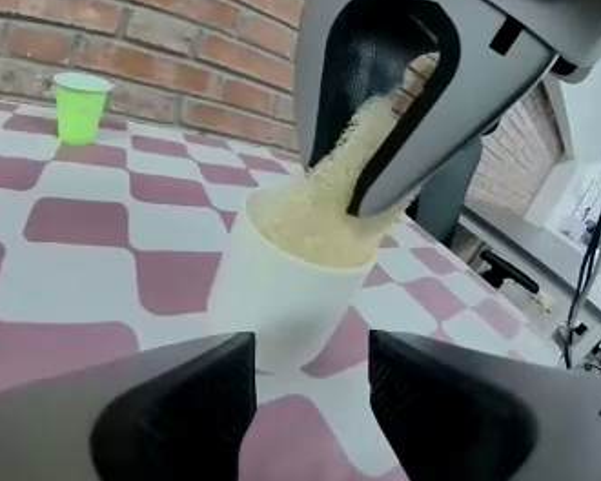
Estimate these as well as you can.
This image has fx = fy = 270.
yellowish sponge position in the image = (372, 128)
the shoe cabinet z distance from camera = Not in this picture.
nearest to cam (pixel (308, 368)|pixel (224, 110)) = Pixel (308, 368).
